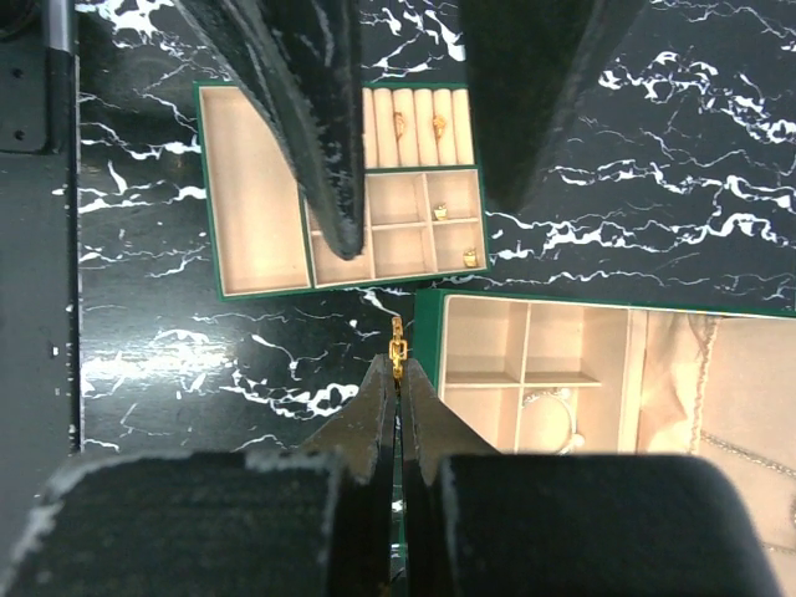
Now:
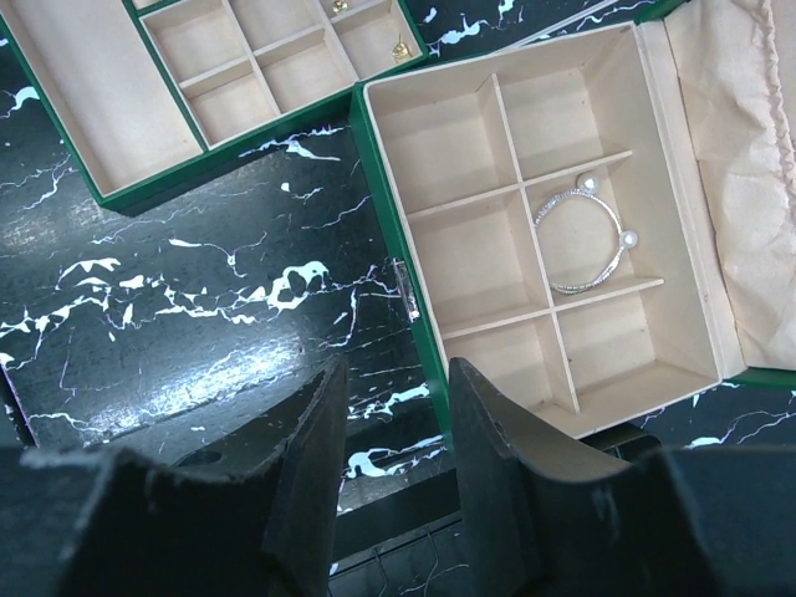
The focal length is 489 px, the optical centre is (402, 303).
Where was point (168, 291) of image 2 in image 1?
[236, 374]
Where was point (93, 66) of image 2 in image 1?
[249, 190]
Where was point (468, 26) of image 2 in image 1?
[520, 250]
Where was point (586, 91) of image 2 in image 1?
[582, 324]
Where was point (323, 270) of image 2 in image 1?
[358, 394]
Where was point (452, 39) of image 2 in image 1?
[506, 255]
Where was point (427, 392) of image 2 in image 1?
[399, 508]
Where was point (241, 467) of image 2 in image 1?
on the gripper
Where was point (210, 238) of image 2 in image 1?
[284, 343]
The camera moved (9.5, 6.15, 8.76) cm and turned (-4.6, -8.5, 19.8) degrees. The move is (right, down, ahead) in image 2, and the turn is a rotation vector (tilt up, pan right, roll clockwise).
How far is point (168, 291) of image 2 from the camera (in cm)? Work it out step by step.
In image 1: (236, 374)
Lens distortion: small
With the camera's turn undone = (236, 374) rotated by (4.6, 8.5, -19.8) degrees = (339, 371)
Parallax in x = 339 - 168 = 171 px
Pixels from centre = 339 - 402 = -63 px
Depth = (focal length * move right - pixels from centre * move ahead) / parallax = (489 * 9.5 - (-63) * 8.76) / 171 = (4645.5 - (-551.88)) / 171 = 5197.38 / 171 = 30.4 cm
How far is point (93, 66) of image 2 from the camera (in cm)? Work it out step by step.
In image 1: (249, 190)
Lens distortion: small
With the camera's turn undone = (249, 190) rotated by (4.6, 8.5, -19.8) degrees = (288, 199)
Parallax in x = 288 - 93 = 195 px
Pixels from centre = 288 - 402 = -114 px
Depth = (focal length * move right - pixels from centre * move ahead) / parallax = (489 * 9.5 - (-114) * 8.76) / 195 = (4645.5 - (-998.64)) / 195 = 5644.14 / 195 = 28.9 cm
